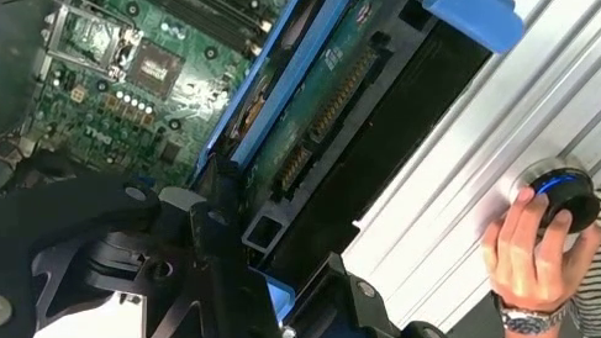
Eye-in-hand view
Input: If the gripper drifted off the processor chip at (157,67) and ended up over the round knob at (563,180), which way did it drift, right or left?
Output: right
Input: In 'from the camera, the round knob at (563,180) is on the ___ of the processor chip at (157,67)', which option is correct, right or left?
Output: right
